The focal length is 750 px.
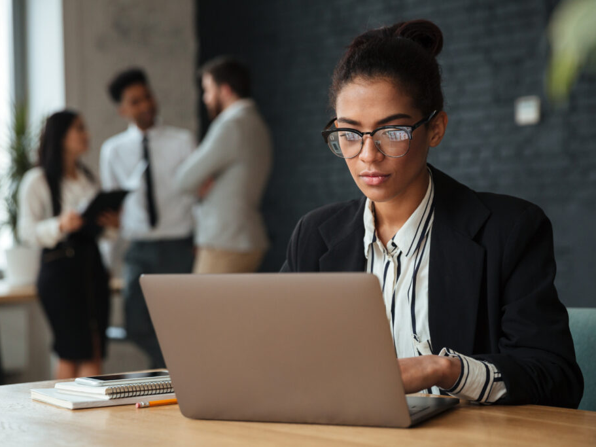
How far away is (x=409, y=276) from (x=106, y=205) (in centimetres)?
218

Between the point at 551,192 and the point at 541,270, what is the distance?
299 cm

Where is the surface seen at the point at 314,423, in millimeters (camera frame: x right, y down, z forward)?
(21, 256, 953)

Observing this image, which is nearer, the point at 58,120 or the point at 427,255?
the point at 427,255

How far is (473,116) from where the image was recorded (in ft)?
14.4

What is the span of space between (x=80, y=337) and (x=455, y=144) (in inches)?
95.0

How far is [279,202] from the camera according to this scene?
538 centimetres

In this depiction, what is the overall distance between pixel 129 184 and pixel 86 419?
2.87m

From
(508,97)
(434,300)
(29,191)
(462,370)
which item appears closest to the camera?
(462,370)

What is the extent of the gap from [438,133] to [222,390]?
0.73 meters

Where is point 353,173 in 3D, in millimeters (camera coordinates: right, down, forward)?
(104, -93, 1393)

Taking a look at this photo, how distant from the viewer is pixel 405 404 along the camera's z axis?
2.95 feet

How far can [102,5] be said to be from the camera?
503 centimetres

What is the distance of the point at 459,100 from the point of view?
175 inches

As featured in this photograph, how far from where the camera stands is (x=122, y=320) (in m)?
4.98

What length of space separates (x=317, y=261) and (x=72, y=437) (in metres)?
0.70

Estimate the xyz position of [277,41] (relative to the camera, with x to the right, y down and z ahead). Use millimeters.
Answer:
(-152, -1319, 5412)

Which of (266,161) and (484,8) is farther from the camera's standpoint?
(484,8)

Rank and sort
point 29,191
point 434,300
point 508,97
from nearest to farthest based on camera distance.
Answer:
point 434,300
point 29,191
point 508,97

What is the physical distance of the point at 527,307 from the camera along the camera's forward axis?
3.93 ft

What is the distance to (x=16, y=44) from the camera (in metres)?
5.02

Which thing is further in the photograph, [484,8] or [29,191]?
[484,8]

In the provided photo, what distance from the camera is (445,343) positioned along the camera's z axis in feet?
4.34
